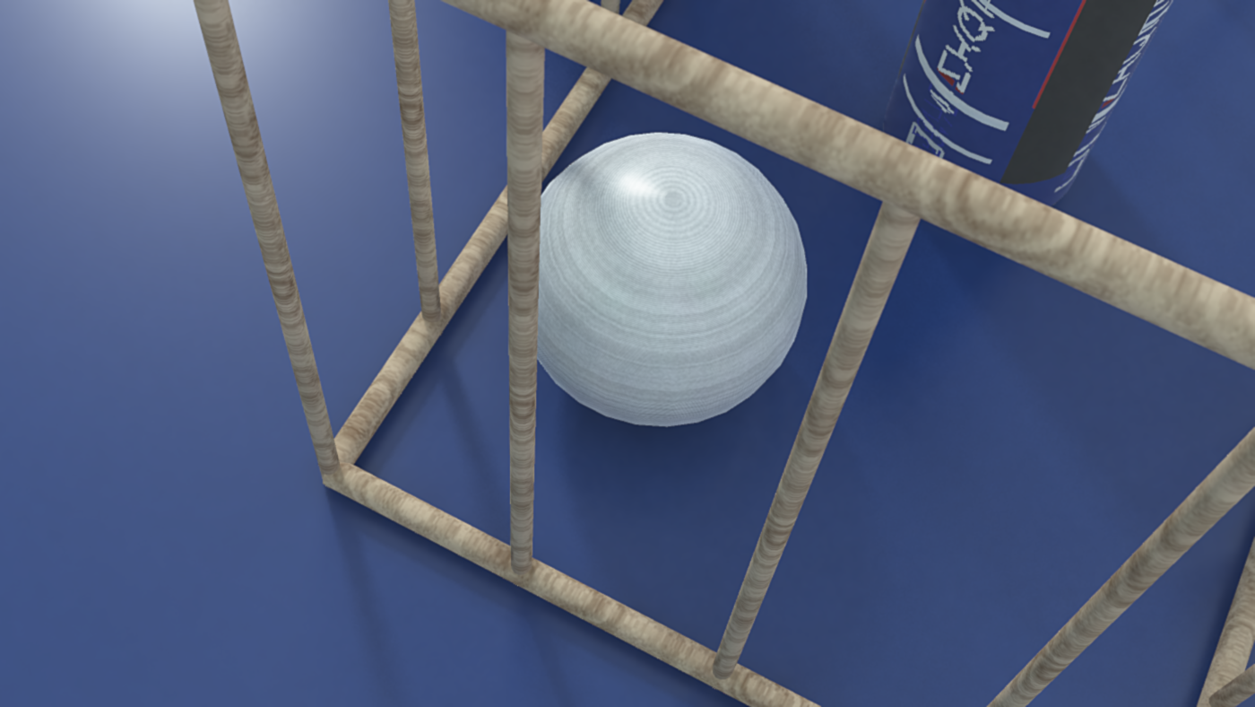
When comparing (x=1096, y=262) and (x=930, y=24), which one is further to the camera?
(x=930, y=24)

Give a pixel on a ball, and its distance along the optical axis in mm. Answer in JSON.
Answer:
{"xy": [666, 279], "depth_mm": 327}

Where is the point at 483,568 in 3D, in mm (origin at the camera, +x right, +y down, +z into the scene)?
(-33, 49, 360)

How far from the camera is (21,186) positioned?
401 mm

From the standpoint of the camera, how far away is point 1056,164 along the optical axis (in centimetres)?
38.9

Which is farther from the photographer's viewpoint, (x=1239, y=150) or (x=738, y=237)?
(x=1239, y=150)

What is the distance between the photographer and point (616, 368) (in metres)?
0.34

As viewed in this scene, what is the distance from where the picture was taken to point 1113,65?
35.6cm

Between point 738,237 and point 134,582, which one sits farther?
point 134,582

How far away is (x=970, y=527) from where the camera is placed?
0.37 meters

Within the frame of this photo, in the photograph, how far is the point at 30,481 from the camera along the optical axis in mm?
363

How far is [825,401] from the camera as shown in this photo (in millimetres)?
224

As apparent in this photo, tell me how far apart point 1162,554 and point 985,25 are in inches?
6.74

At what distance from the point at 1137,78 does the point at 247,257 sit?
9.74 inches

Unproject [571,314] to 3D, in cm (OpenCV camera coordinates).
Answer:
(-1.2, -0.8, 33.4)

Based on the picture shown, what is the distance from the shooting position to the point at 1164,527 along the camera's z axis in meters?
0.21

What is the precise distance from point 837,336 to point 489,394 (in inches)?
7.17

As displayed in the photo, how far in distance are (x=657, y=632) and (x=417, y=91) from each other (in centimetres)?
12.9
